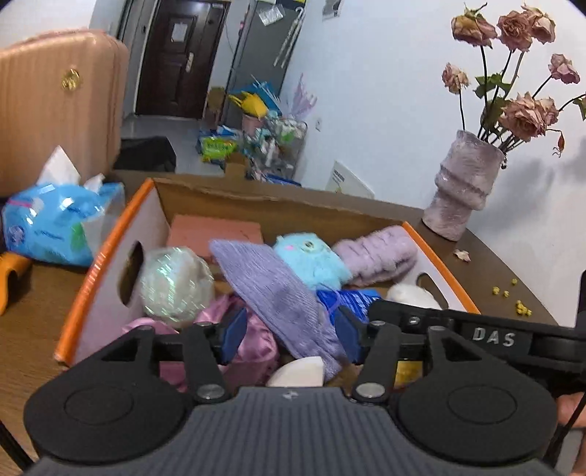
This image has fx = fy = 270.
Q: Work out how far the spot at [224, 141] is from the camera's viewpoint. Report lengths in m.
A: 2.459 m.
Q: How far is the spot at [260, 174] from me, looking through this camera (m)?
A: 2.041 m.
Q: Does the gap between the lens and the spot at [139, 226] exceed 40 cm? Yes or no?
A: No.
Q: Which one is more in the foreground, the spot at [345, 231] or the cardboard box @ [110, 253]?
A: The cardboard box @ [110, 253].
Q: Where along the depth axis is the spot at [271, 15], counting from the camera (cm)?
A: 204.0 cm.
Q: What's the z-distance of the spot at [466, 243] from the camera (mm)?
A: 588 mm.
